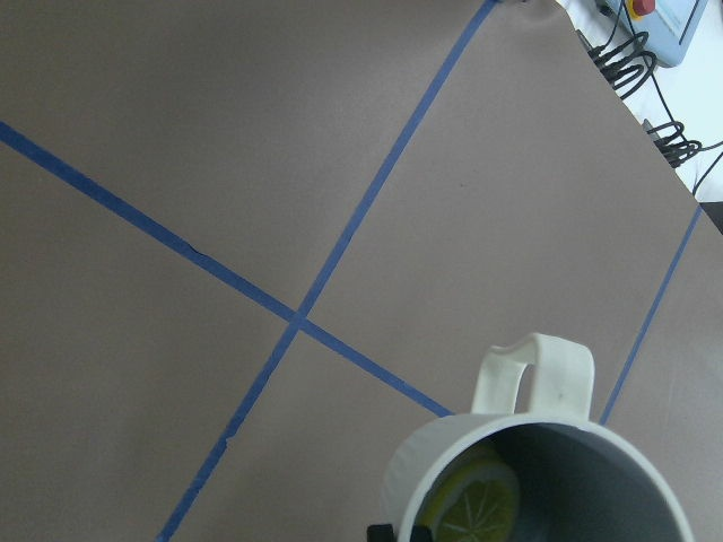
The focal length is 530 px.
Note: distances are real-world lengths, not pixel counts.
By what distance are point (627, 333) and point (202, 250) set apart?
0.497 metres

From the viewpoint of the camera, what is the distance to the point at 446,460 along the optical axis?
17.6cm

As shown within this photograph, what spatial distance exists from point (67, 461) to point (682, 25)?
0.913 metres

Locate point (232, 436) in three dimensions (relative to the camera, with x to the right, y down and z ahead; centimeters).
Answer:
(-9.8, 12.2, 39.6)

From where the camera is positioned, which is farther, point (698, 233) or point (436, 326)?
point (698, 233)

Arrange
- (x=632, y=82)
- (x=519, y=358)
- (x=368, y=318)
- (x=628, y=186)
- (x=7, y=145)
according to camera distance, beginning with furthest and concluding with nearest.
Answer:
(x=632, y=82)
(x=628, y=186)
(x=368, y=318)
(x=7, y=145)
(x=519, y=358)

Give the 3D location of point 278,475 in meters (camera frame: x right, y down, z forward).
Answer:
(-0.066, 0.160, 0.416)

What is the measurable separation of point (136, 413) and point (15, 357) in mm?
83

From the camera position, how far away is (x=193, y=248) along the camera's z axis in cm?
37.5

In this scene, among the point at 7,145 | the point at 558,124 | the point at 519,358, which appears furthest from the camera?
the point at 558,124

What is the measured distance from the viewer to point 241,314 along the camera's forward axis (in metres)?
0.394

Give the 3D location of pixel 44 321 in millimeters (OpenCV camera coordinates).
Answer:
(-201, 30, 332)

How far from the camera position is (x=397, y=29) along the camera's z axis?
44.3 centimetres

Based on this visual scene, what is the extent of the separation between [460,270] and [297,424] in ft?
0.663

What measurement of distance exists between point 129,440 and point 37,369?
7.6cm

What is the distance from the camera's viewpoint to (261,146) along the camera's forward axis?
0.393m

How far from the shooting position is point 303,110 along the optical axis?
407 mm

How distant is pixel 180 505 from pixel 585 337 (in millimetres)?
441

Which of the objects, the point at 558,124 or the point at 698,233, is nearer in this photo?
the point at 558,124

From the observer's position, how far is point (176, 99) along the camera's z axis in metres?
0.363

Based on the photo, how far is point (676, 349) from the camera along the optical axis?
0.668m

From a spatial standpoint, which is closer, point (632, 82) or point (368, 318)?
point (368, 318)

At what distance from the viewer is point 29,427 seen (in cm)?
33.2
